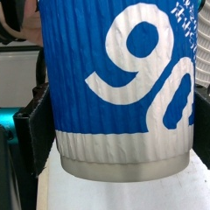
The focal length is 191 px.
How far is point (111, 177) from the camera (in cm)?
7.7
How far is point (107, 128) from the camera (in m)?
0.074
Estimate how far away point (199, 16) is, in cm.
22.1
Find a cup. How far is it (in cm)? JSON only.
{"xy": [122, 82], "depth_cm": 7.0}
